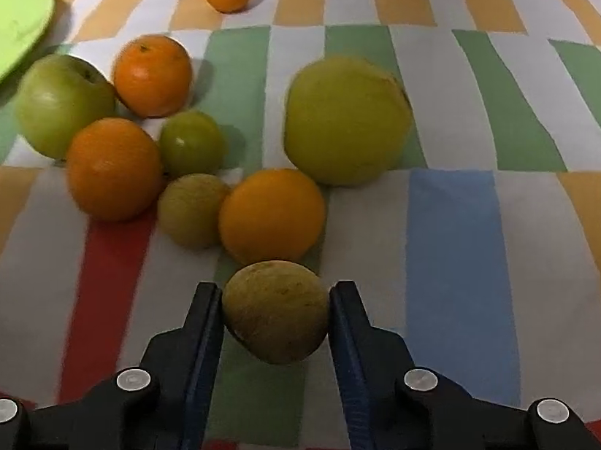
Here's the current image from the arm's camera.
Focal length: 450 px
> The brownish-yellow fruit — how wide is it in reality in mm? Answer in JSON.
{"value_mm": 27}
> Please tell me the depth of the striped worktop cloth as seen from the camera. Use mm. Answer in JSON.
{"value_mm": 159}
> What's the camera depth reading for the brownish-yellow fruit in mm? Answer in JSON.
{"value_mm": 107}
